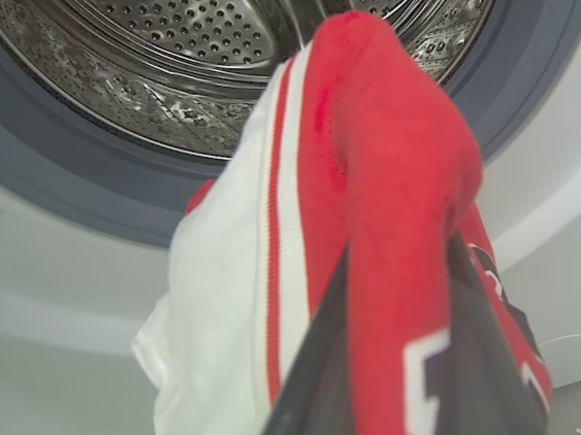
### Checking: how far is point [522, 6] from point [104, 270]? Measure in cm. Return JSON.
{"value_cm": 29.0}

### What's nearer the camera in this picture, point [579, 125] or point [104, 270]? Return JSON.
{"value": "point [579, 125]"}

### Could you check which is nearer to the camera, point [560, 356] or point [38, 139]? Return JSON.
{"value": "point [38, 139]"}

